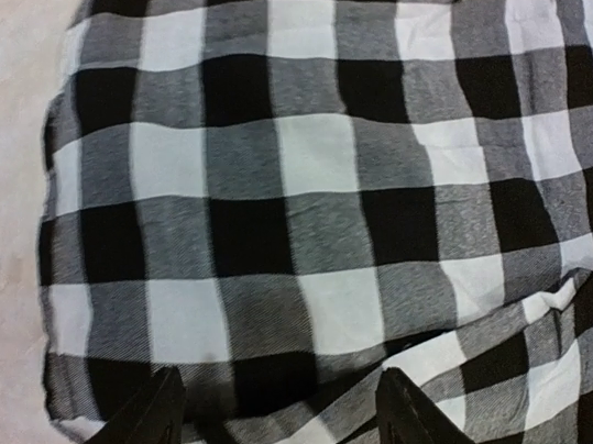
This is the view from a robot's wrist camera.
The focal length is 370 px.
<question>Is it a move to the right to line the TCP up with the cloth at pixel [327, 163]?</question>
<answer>Yes.</answer>
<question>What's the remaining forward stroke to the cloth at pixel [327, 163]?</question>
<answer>11.1 centimeters.</answer>
